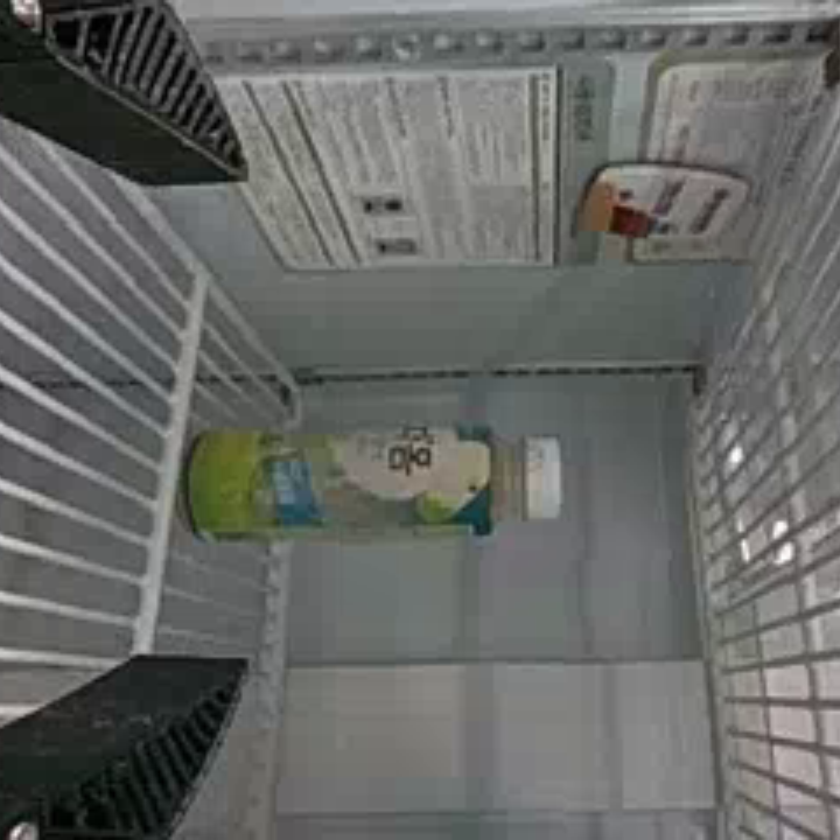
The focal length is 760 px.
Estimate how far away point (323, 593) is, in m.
0.507
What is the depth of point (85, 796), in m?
0.113
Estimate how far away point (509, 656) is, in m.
0.493
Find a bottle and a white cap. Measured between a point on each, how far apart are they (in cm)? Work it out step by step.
Bottle: at (414, 481), depth ≈ 35.0 cm
White cap: at (544, 446), depth ≈ 36.8 cm
Difference across the image ≈ 6.2 cm
Depth difference = 36.8 - 35.0 = 1.8 cm
Distance = sqrt(difference across the image^2 + depth difference^2) = sqrt(6.2^2 + 1.8^2) = 6.5 cm
